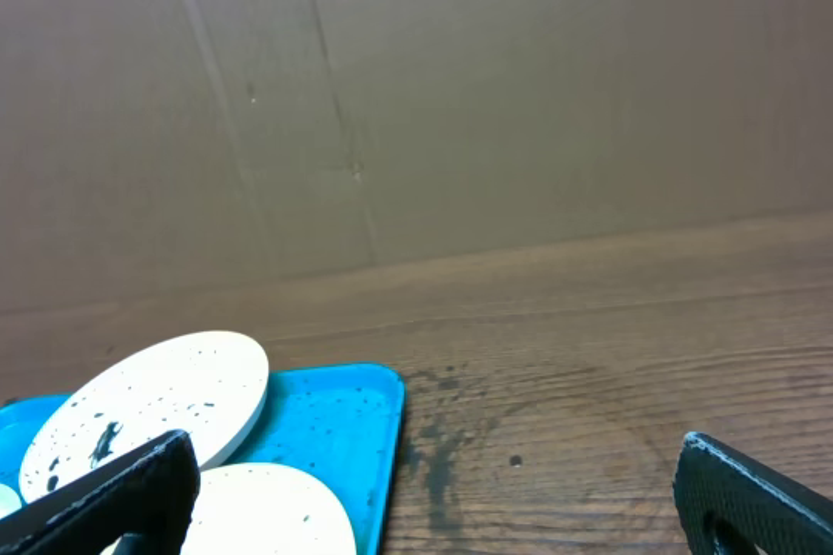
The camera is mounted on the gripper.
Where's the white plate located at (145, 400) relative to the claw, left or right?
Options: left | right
left
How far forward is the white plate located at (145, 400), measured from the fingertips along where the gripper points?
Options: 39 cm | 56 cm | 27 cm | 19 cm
27 cm
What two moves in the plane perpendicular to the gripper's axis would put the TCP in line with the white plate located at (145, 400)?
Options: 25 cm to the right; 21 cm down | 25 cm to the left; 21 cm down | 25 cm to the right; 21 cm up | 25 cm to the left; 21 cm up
25 cm to the left; 21 cm down
